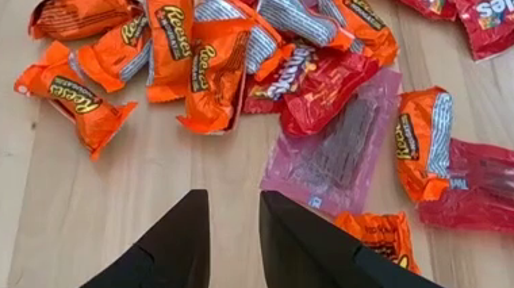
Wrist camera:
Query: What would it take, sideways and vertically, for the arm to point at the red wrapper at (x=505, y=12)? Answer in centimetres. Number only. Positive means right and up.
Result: [20.4, 3.2]
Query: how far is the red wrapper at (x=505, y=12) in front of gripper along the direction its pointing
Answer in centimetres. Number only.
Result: 22.2
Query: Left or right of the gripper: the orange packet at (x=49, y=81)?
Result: left
